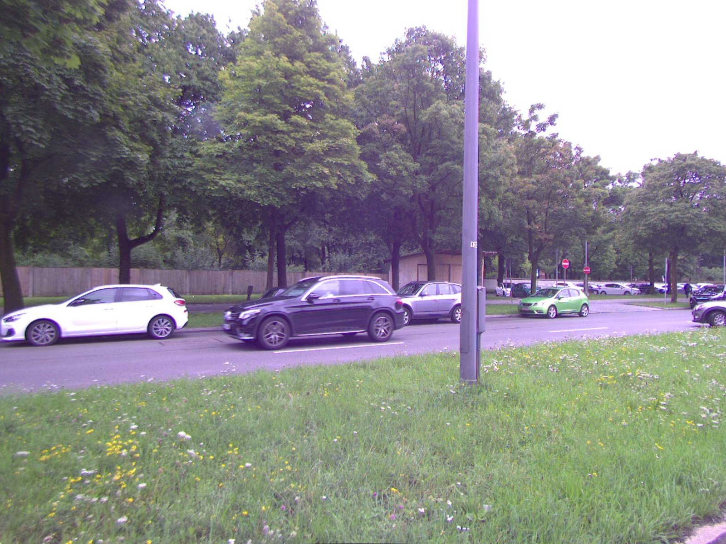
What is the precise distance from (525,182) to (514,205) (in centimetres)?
414

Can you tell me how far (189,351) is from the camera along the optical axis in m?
8.94

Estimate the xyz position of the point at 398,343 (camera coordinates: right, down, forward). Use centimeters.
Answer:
(81, 159, 1031)

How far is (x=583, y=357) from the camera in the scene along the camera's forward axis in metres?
7.12

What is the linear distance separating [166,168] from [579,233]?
803 inches

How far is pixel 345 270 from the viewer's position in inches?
1572

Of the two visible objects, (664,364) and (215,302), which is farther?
(215,302)

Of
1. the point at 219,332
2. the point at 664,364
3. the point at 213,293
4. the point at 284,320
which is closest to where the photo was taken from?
the point at 664,364

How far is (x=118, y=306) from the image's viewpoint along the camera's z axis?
38.3ft

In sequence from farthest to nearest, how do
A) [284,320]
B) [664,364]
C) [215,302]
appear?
[215,302], [284,320], [664,364]

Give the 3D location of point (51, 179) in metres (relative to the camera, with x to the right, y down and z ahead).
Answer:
(-11.65, -3.33, 16.75)

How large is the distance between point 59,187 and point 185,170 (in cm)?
485

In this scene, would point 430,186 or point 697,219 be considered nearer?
point 430,186

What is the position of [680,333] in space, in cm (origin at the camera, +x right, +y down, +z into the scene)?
(649, 122, 912)

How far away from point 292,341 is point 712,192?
34238 mm

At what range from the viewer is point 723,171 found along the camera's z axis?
31621mm

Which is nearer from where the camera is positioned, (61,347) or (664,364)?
(664,364)

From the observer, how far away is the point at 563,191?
26.6 metres

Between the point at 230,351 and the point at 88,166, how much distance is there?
21.7 ft

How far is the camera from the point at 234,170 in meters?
15.3

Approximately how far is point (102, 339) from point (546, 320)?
1463 centimetres

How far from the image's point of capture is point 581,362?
6689 millimetres

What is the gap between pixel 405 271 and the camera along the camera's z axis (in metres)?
40.0
